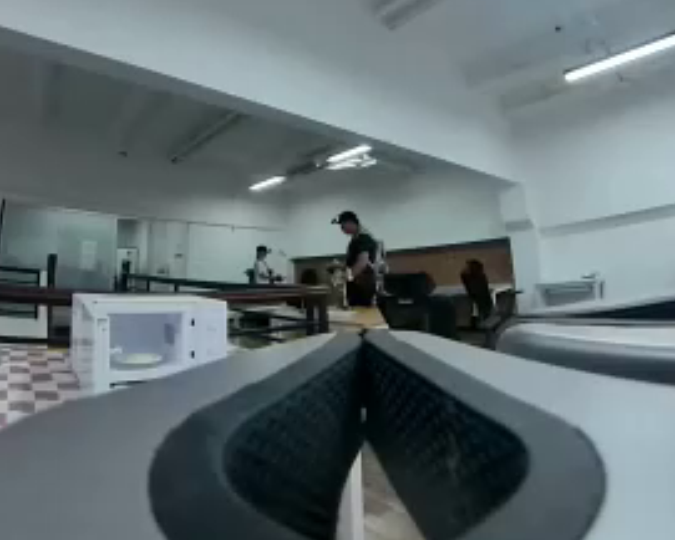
The scene depth at the surface at x=337, y=60 is 2.7 m.
The surface at x=574, y=200 is at a depth of 4.5 m.
The Euclidean distance from the surface at x=574, y=200 to the surface at x=509, y=250 measures 1.2 m.
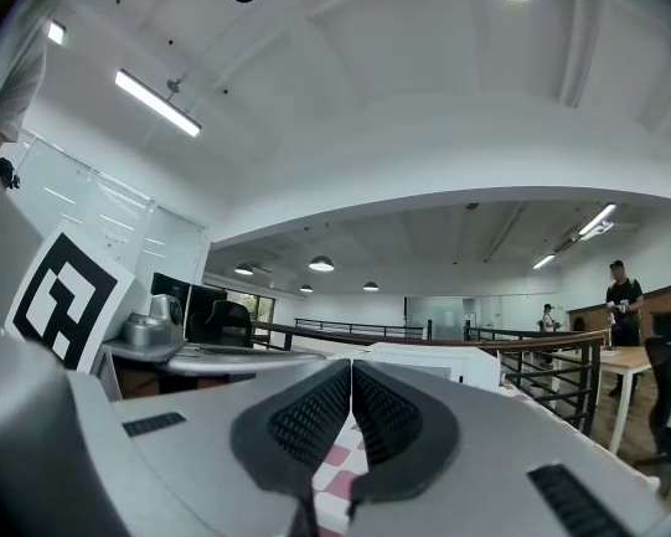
The scene depth at the surface at x=337, y=160 is 2.1 m.
The surface at x=429, y=106 is at a depth of 1.7 m.
The Euclidean distance from the surface at x=429, y=106 to the surface at x=305, y=212 measures 2.0 m.
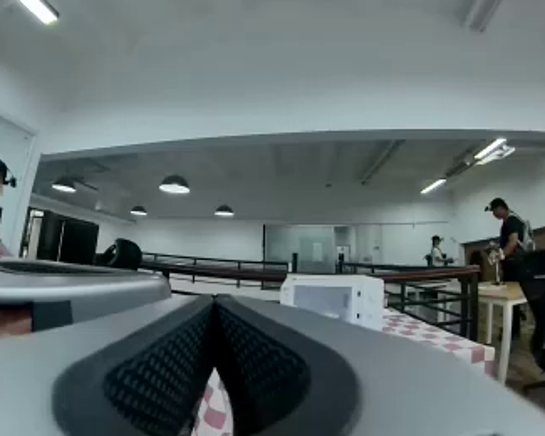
The scene depth at the surface at x=292, y=103 is 2.2 m.
The surface at x=254, y=46 is at a depth of 2.4 m.
The Euclidean distance from the surface at x=254, y=46 to the surface at x=292, y=103 measures 0.9 m.
